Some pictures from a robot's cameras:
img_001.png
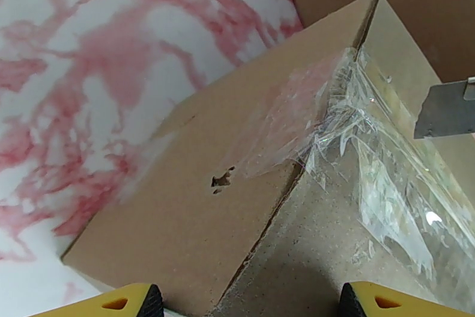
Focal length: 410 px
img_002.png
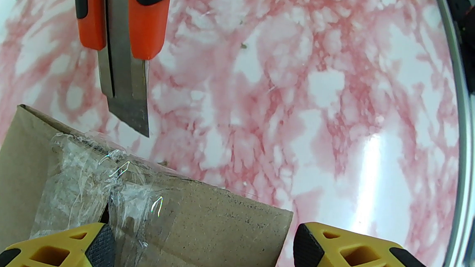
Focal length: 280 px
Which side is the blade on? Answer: left
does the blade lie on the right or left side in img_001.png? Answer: right
